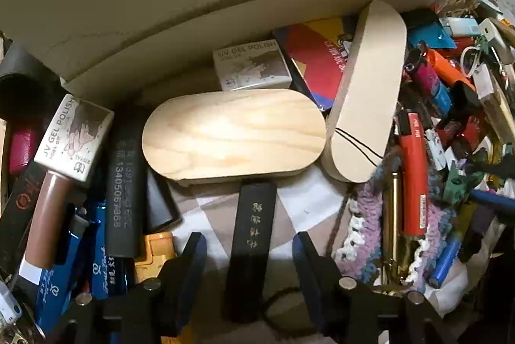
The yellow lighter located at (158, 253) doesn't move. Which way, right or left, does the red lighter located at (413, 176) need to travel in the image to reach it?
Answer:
left
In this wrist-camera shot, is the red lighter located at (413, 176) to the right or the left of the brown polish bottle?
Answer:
right
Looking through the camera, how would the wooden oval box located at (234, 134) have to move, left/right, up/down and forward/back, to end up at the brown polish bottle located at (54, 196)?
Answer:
3.2 inches to the left, 1.1 inches down and 1.0 inches back
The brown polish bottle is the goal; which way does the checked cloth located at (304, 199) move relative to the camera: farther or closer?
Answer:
closer
